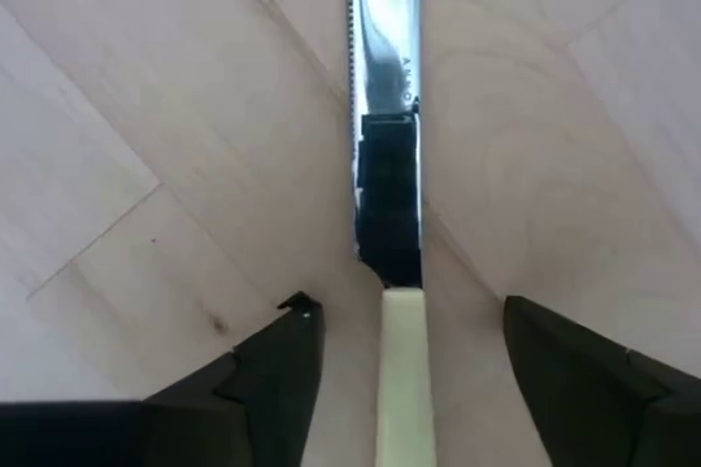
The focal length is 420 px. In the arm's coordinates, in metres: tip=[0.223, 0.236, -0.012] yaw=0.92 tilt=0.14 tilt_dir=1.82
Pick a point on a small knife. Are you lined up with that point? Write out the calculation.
Small knife: pixel (395, 260)
Going straight down, the gripper lands at: (410, 311)
Error right in the picture ~ -0.005 m
Error up in the picture ~ 0.015 m
Picture right, in the arm's axes = (cos(yaw), sin(yaw)) = (cos(0.92), sin(0.92)) = (0.606, 0.796)
Picture up, in the arm's axes = (-sin(yaw), cos(yaw)) = (-0.796, 0.606)
Move = error right * picture right + error up * picture up = -0.005 * (0.606, 0.796) + 0.015 * (-0.796, 0.606) = (-0.015, 0.005) m
Target = tip + move = (0.223, 0.236) + (-0.015, 0.005) = (0.208, 0.241) m
Distance to move = sqrt((-0.015)**2 + 0.005**2) = 0.016 m
Lined up (within 0.02 m)? 0.016 < 0.02, so yes
